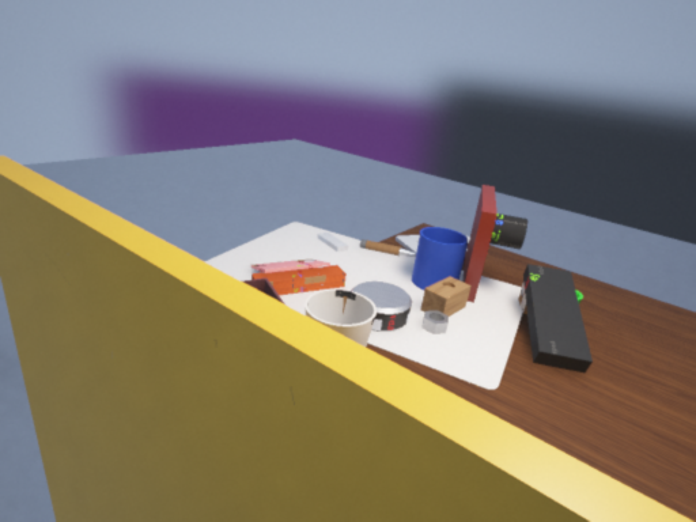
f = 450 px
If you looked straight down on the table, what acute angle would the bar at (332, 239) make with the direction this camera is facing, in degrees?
around 38°
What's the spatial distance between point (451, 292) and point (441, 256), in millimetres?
around 70 mm
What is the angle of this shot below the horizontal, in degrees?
around 24°
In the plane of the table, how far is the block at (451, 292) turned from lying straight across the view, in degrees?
around 46°
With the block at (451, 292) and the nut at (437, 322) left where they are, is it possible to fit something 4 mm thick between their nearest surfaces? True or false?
true
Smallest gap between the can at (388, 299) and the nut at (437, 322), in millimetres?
around 19 mm
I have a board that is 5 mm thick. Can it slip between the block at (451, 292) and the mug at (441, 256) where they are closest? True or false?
true
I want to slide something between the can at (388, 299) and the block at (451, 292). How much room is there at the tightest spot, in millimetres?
around 26 mm
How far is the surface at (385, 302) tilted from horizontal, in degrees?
around 1°
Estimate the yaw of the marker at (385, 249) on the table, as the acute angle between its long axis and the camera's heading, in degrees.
around 77°
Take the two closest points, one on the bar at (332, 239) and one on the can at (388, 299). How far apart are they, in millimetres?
around 175 mm
